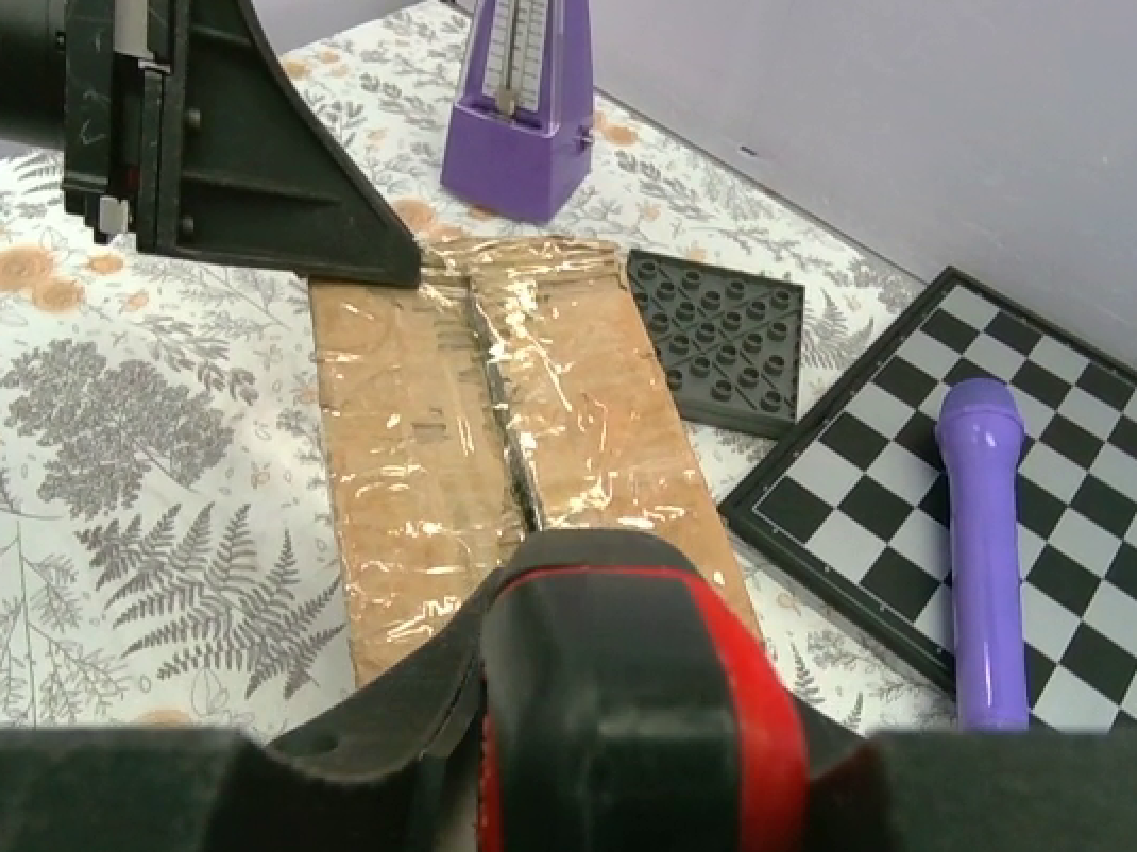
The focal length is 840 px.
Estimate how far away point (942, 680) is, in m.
0.439
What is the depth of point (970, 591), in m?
0.433
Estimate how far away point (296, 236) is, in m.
0.261
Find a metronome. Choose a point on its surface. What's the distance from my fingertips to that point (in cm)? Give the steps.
Where the fingertips would meet: at (581, 588), depth ≈ 14.9 cm
Metronome: at (519, 132), depth ≈ 58.7 cm
Ahead = object depth − fingertip depth = 58.7 − 14.9 = 43.8 cm
Right of the fingertips ≈ -4.8 cm
Down from the fingertips ≈ -26.5 cm
Distance = √(ahead² + right² + down²) = √(43.8² + (-4.8)² + (-26.5)²) = 51.4 cm
